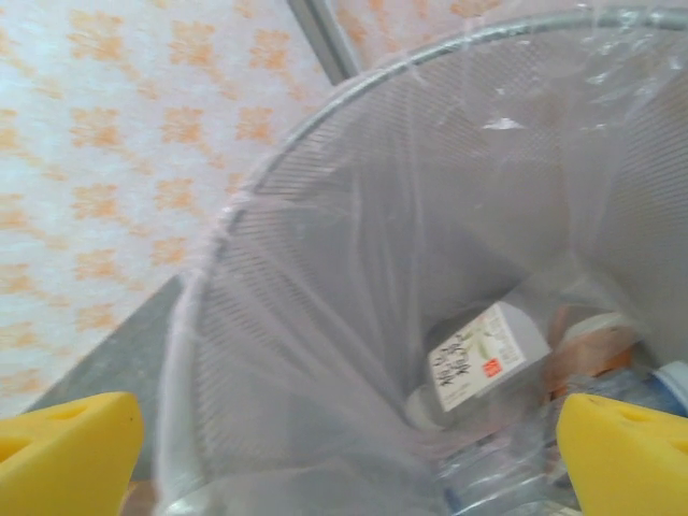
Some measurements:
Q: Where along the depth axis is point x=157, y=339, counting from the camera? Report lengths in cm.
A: Roughly 58.3 cm.
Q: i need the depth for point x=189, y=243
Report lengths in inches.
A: Roughly 24.4 in.
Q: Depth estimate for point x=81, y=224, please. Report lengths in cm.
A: Roughly 51.8 cm.
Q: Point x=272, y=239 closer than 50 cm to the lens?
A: Yes.
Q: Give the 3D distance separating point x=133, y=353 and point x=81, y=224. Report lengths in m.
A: Roughly 0.193 m.
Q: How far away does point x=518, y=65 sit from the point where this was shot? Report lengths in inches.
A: Roughly 8.3 in.
